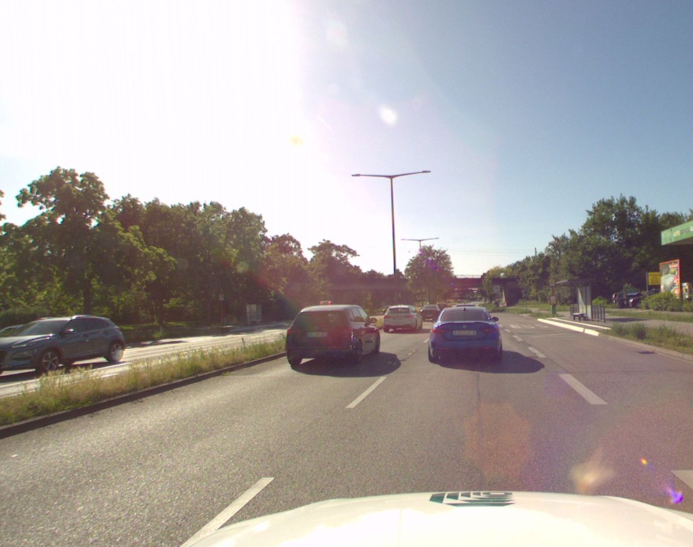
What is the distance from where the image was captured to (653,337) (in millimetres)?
15120

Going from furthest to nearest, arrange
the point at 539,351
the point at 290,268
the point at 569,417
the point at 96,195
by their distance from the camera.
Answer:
the point at 290,268
the point at 96,195
the point at 539,351
the point at 569,417

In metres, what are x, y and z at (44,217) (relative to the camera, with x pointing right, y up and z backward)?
(-19.23, 3.56, -39.56)

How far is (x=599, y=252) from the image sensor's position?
5463cm

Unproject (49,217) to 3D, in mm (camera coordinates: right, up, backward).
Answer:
(-18965, 3550, -39632)

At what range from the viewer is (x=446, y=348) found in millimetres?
11506

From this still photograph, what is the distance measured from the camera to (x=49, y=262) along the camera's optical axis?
127 feet

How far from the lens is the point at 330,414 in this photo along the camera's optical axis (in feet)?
24.1

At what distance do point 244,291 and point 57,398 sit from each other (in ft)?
177

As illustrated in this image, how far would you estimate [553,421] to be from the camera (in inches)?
239

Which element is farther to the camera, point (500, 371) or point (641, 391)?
point (500, 371)

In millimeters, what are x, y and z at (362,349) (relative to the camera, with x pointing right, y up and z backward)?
(617, -2288, -15558)

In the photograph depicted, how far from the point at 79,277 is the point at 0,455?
3316 centimetres

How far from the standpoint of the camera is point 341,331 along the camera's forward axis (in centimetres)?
1218

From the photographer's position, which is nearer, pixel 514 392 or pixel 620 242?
pixel 514 392

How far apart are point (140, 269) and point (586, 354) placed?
32605 mm

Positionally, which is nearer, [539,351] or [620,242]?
[539,351]

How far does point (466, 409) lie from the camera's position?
7.01 m

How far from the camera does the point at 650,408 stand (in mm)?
6286

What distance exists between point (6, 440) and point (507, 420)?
19.7 feet

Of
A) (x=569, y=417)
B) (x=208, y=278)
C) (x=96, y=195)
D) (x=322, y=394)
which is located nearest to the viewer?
(x=569, y=417)

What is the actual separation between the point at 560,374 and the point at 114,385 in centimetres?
811

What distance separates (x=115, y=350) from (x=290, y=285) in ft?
183
